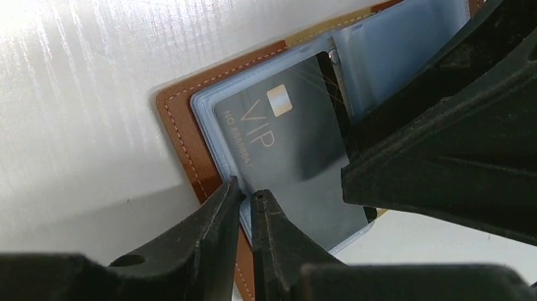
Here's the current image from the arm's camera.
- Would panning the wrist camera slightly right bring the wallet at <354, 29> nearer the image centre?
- yes
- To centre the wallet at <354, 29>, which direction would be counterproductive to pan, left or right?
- left
